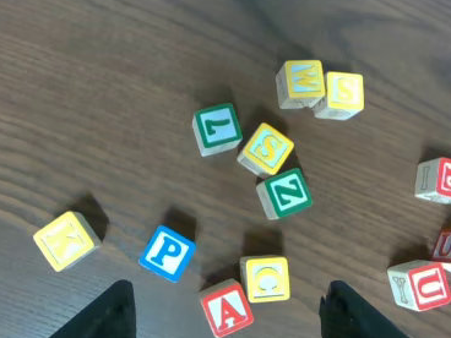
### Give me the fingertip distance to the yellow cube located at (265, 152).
20.9cm

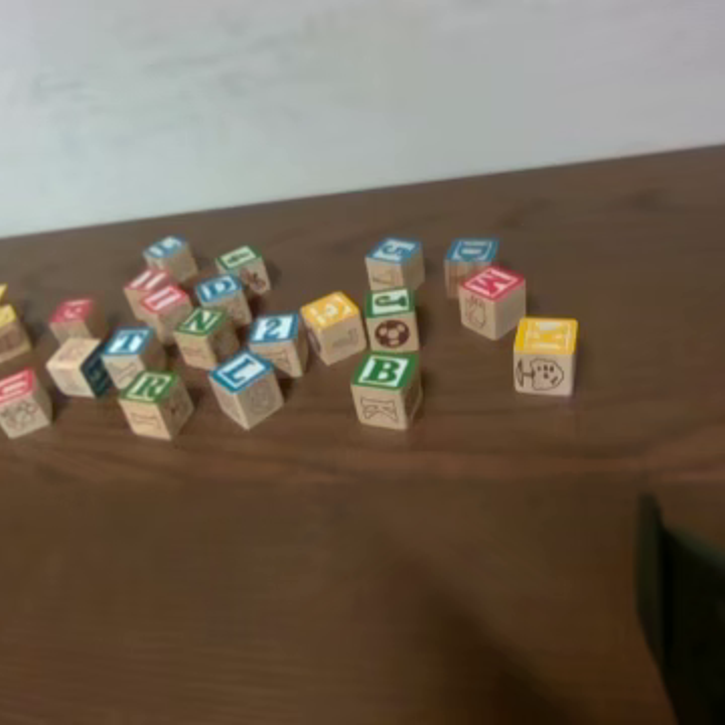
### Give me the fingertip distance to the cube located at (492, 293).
33.1cm

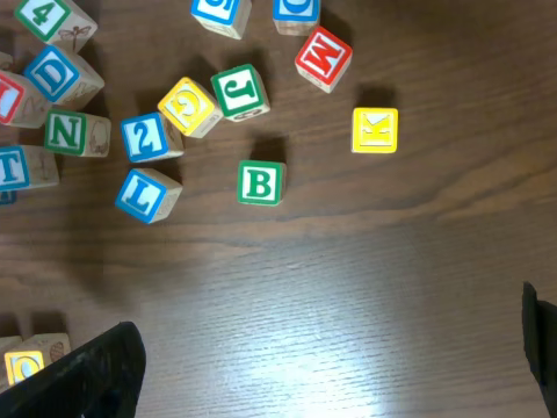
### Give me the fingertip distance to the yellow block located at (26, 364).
31.1cm

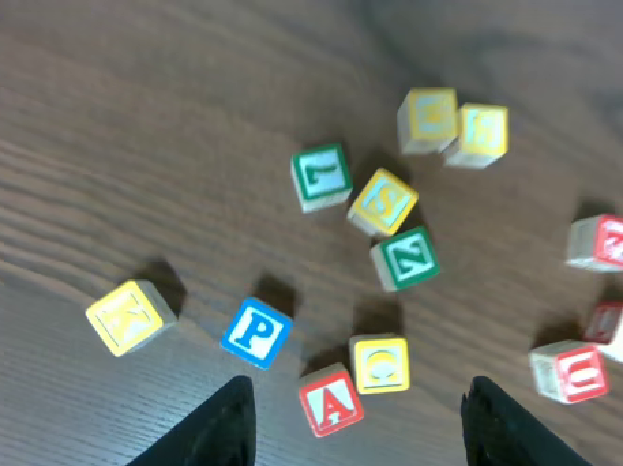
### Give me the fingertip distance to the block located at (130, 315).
18.5cm

